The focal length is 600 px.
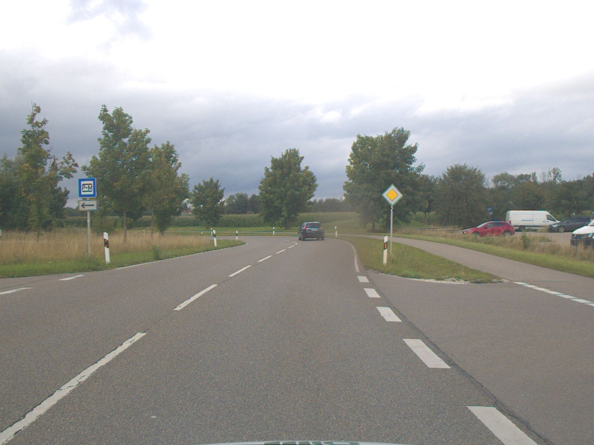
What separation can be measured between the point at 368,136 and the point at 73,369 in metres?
65.7

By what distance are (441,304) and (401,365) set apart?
5.15 m

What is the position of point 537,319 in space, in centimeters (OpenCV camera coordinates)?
(386, 148, 973)

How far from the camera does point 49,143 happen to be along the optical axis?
1057 inches

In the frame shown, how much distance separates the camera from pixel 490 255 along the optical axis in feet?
89.5

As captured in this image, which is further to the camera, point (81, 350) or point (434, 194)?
point (434, 194)

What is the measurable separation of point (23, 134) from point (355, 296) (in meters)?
20.0

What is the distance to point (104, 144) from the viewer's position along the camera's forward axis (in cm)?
3284

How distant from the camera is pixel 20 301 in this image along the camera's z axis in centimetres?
1036

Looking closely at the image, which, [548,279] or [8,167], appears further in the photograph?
[8,167]

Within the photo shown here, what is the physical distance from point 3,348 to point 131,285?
6.48 metres

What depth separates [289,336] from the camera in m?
7.75

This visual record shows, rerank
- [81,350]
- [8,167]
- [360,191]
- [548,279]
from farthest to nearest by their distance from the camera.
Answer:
[8,167], [360,191], [548,279], [81,350]

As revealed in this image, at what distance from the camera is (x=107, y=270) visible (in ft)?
55.2

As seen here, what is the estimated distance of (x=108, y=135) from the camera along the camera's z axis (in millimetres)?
33782

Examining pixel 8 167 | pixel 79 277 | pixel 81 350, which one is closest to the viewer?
pixel 81 350

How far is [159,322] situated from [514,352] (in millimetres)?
4742

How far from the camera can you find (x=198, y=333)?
792 centimetres

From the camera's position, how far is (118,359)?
6391 millimetres

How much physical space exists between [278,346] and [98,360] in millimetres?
2089

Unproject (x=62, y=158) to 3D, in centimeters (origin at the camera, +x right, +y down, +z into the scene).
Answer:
(-1044, -273, 2643)

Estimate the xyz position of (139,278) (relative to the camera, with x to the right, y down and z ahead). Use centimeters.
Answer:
(-388, 131, 1464)

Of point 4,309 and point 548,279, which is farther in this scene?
point 548,279
